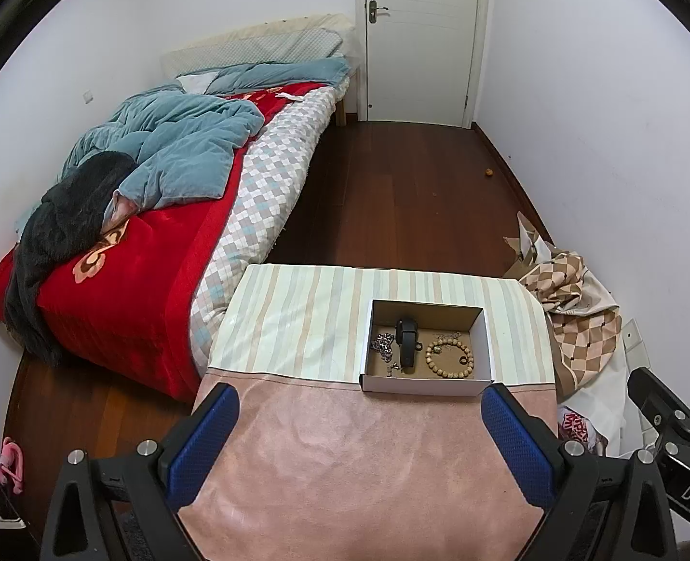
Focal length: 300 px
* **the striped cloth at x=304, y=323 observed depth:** 485 mm
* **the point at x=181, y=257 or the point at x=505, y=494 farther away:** the point at x=181, y=257
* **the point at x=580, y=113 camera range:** 747 mm
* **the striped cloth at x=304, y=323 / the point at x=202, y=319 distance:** 185 mm
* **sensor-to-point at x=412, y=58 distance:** 1667 mm
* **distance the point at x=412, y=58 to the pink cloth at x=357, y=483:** 2367 mm
